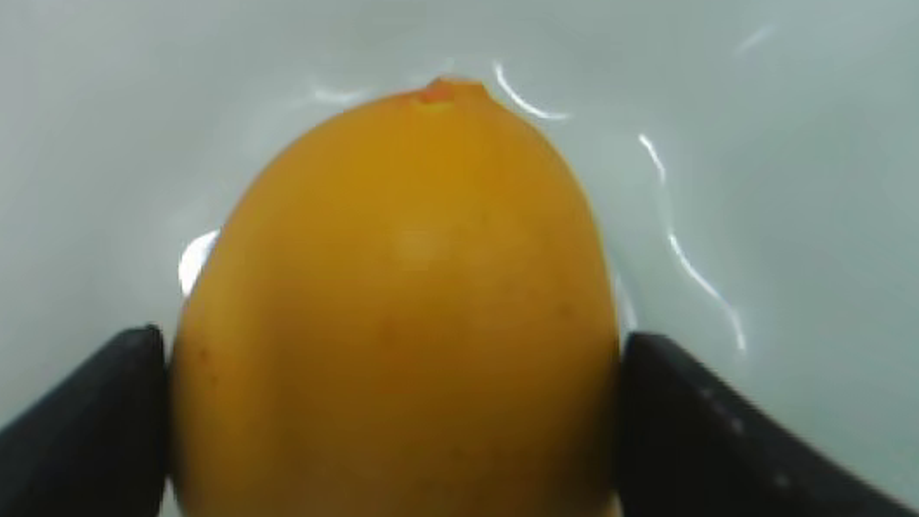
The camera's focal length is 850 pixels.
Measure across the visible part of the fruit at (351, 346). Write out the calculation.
True span ≈ 5.8 cm
Edge pixels: (175, 346), (618, 346)
Span in pixels = 618 - 175 = 443 px
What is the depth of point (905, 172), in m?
0.15
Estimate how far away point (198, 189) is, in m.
0.17
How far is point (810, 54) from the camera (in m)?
0.16
